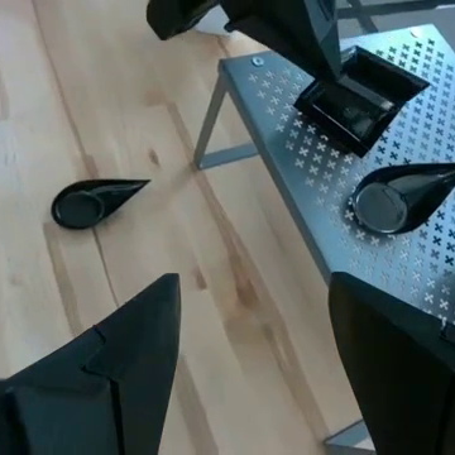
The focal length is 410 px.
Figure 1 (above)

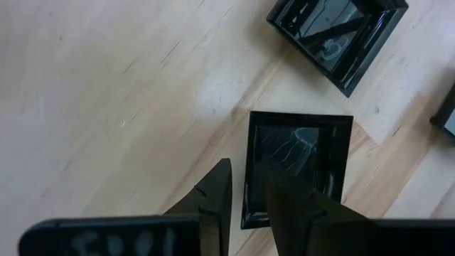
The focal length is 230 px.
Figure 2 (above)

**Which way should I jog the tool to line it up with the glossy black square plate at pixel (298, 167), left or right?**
Right

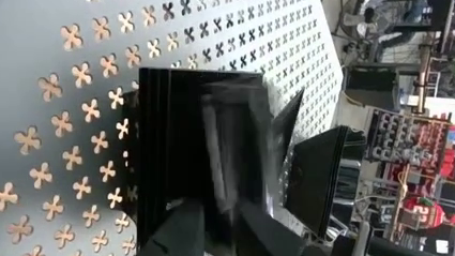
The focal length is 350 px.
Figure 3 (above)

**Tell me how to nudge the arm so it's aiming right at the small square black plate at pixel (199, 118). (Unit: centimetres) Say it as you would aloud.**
Left one centimetre, up three centimetres

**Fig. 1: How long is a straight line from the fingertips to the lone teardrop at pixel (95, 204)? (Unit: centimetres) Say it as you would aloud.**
Thirty-two centimetres

